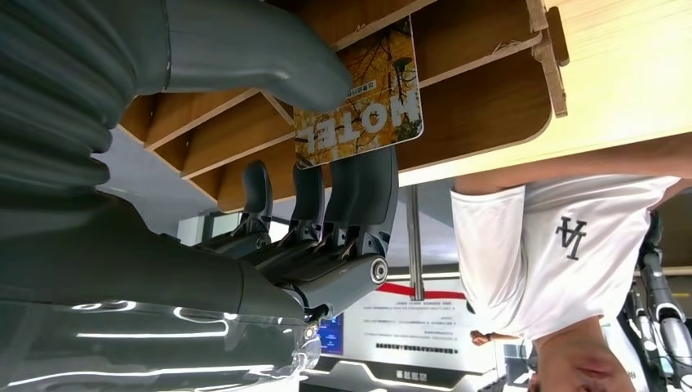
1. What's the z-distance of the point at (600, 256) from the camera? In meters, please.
~0.60m
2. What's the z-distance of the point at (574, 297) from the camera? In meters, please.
~0.61m
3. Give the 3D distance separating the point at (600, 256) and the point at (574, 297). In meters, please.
~0.08m
